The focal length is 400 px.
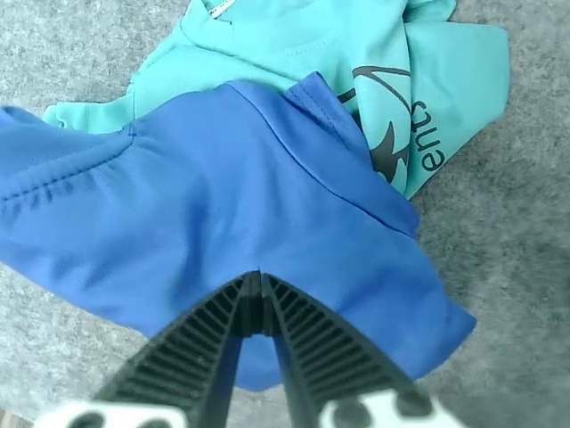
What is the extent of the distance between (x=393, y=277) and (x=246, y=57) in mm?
139

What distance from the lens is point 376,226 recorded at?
0.620 ft

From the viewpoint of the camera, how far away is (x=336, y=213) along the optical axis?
186mm

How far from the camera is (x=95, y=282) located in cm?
15.2

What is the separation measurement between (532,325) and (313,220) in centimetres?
17.2

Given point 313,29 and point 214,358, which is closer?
point 214,358

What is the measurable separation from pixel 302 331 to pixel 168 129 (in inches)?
5.14

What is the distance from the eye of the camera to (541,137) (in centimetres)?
24.4

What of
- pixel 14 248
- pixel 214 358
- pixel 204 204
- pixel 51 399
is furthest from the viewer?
pixel 51 399

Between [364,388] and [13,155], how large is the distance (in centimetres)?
14.2

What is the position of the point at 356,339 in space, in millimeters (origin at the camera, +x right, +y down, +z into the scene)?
(17, 29, 95)

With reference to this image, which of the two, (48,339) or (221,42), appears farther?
(48,339)

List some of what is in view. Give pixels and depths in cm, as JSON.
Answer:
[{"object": "teal shirt", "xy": [356, 53], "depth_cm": 20.2}, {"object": "blue shirt", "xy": [223, 196], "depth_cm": 18.4}]

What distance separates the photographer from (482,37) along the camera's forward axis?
223 mm

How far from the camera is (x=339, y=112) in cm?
20.4

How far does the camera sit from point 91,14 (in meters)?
0.26

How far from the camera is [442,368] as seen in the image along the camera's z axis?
25.8 centimetres

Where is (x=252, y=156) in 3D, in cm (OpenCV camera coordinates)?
(-1.4, -2.7, 18.4)
